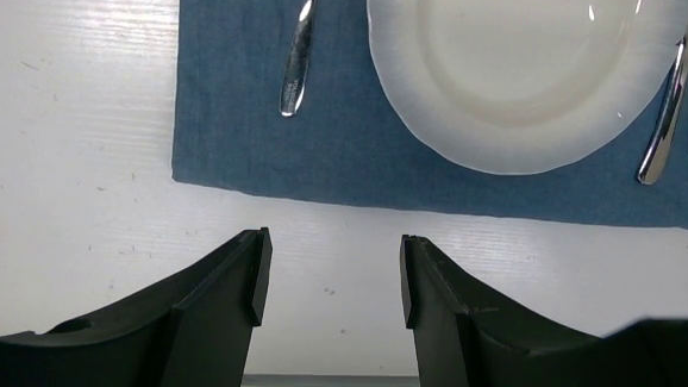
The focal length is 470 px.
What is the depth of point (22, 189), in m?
0.33
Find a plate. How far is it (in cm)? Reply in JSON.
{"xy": [530, 19], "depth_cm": 32.2}
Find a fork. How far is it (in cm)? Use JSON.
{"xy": [294, 74], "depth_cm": 32.2}
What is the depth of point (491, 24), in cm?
32.1
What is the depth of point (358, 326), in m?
0.40
